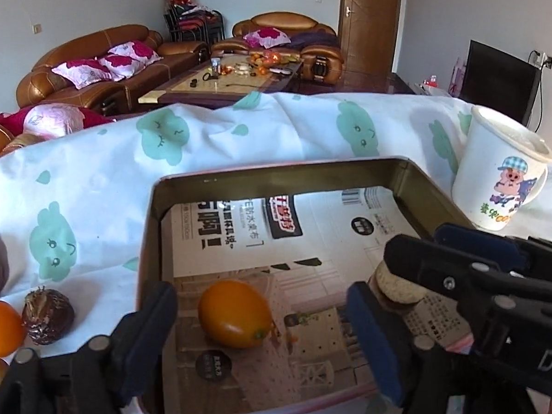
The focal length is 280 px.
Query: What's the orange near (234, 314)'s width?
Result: 0.039 metres
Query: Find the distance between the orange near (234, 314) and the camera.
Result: 0.127 metres
